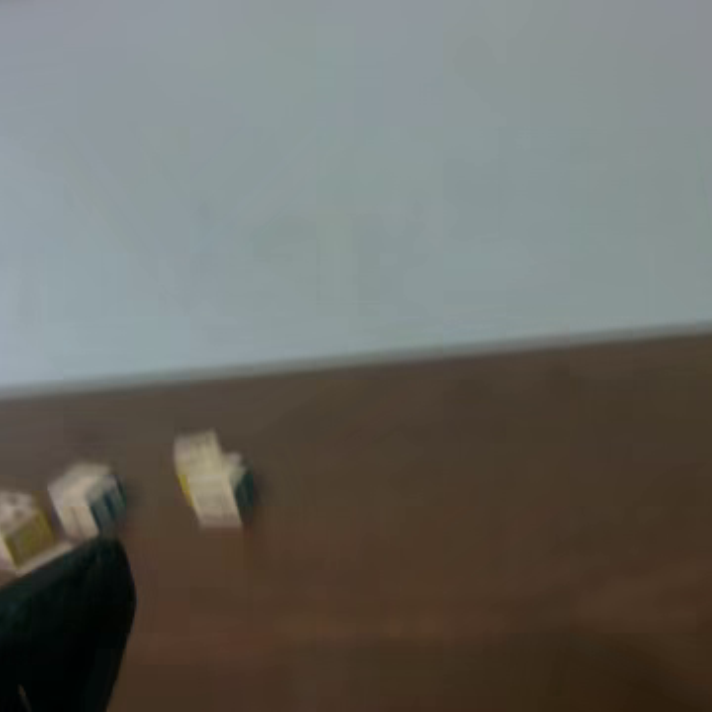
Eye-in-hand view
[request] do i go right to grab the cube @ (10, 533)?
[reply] no
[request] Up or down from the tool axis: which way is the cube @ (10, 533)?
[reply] It's down in the gripper's frame.
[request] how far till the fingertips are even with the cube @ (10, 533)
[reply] 24.0 cm or so.
